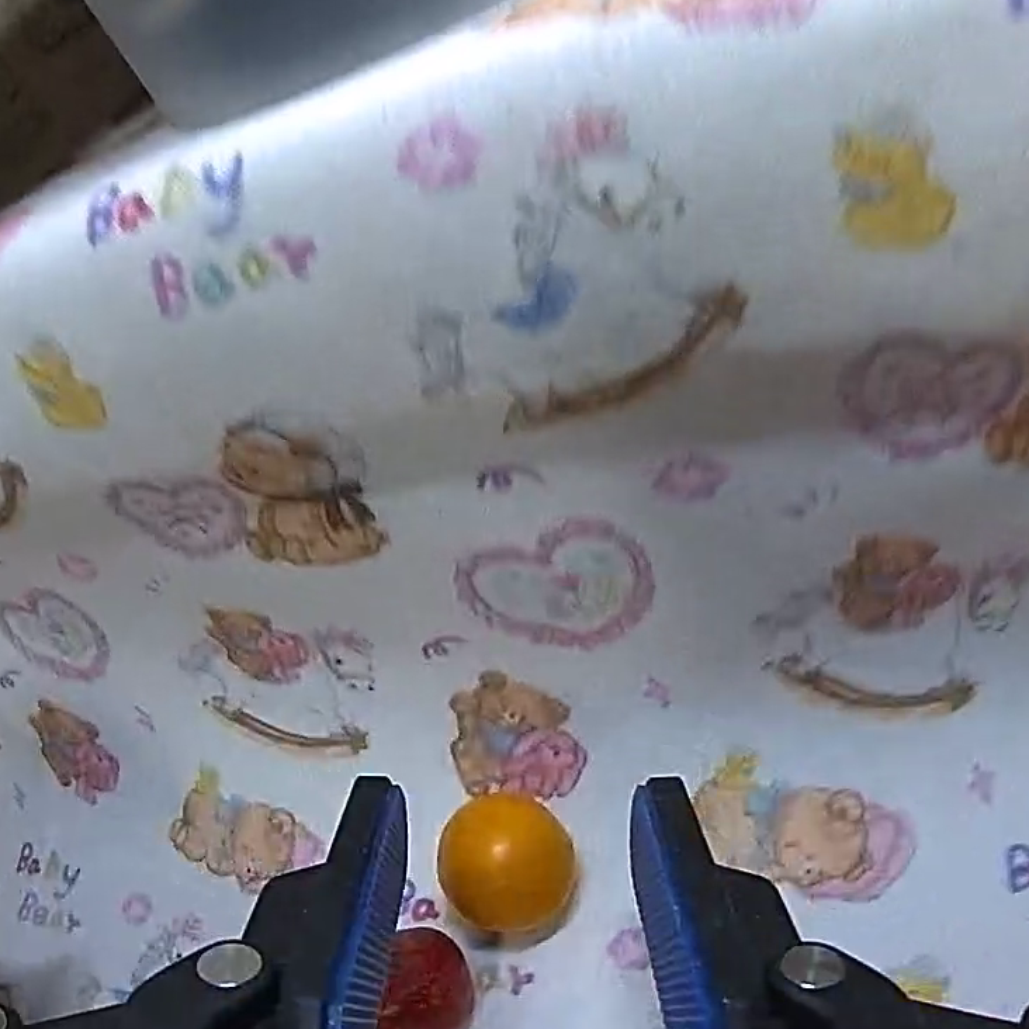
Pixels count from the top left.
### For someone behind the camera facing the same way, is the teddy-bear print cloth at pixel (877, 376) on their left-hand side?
no

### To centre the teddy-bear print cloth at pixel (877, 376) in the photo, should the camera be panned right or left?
right

